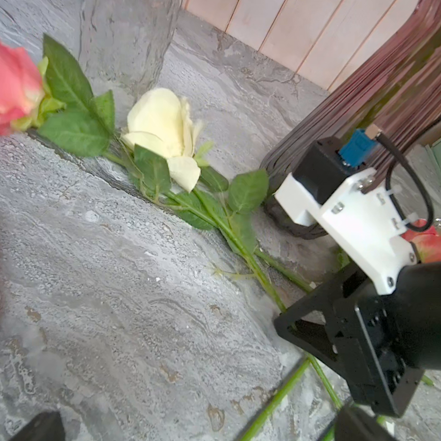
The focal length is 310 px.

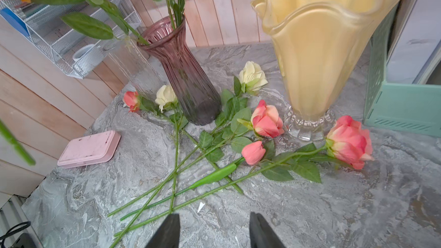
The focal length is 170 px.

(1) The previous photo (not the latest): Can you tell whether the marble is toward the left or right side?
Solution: left
